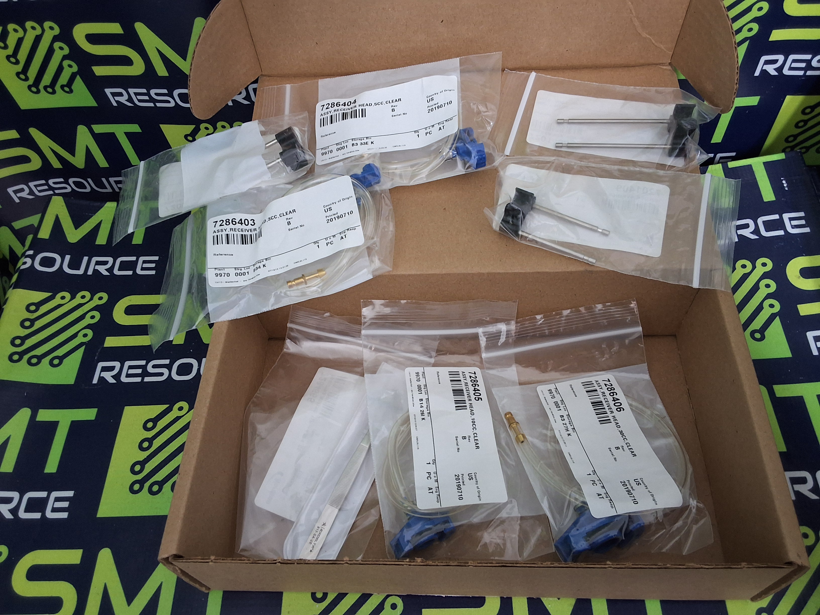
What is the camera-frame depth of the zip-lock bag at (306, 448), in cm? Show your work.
Edge pixels: (314, 309), (296, 558)
Physical size parallel to the image plane ≈ 15.3 cm
Size in pixels = √((314 − 296)² + (558 − 309)²) = 250 px
Focal length ≈ 660 px
Distance from the camera = focal length × physical size / size in pixels = 660 × 15.3 / 250 = 40.4 cm
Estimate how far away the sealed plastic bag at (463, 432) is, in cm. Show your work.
Edge pixels: (437, 302), (475, 556)
Physical size parallel to the image plane ≈ 15.4 cm
Size in pixels = √((475 − 437)² + (556 − 302)²) = 257 px
Distance from the camera = focal length × physical size / size in pixels = 660 × 15.4 / 257 = 39.5 cm
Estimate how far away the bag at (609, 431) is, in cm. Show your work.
Edge pixels: (553, 312), (636, 551)
Physical size parallel to the image plane ≈ 15.0 cm
Size in pixels = √((636 − 553)² + (551 − 312)²) = 253 px
Distance from the camera = focal length × physical size / size in pixels = 660 × 15.0 / 253 = 39.1 cm
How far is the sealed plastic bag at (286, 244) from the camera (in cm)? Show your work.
Edge pixels: (163, 282), (392, 212)
Physical size parallel to the image plane ≈ 14.8 cm
Size in pixels = √((392 − 163)² + (282 − 212)²) = 239 px
Distance from the camera = focal length × physical size / size in pixels = 660 × 14.8 / 239 = 40.9 cm
